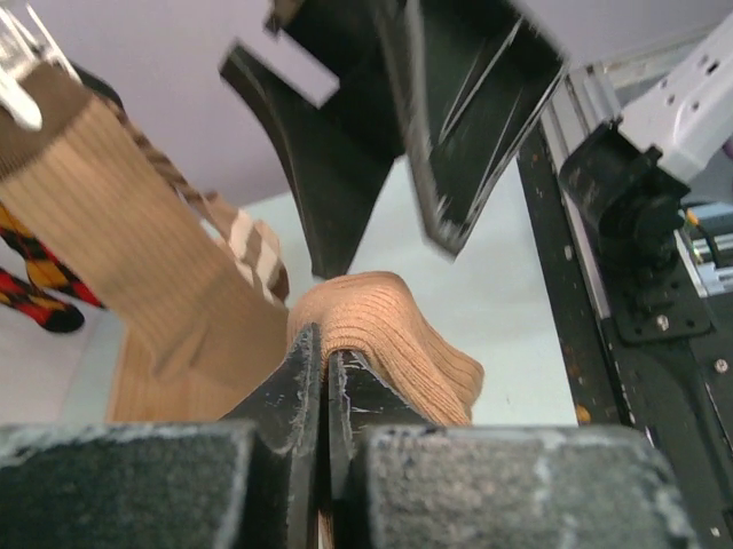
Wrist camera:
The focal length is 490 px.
From the look of it, the spot at (660, 68) is 0.63 meters from the camera.
The distance from the camera to the spot at (691, 198) is 0.52 meters.
The spot at (246, 29) and the spot at (585, 44) sit about 0.44 meters from each other.
The straight-line distance between the spot at (449, 264) and the spot at (691, 198) is 0.25 meters.
A straight line from the spot at (9, 245) to the spot at (660, 68) would be 0.80 meters long.
